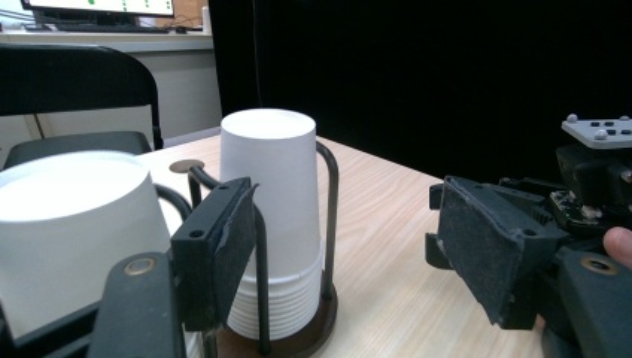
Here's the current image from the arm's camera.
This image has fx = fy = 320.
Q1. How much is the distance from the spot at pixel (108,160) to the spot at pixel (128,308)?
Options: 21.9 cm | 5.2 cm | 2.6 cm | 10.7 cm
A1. 10.7 cm

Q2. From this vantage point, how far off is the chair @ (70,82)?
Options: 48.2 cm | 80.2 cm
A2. 80.2 cm

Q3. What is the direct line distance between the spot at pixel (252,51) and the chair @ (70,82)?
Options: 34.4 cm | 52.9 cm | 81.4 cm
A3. 81.4 cm

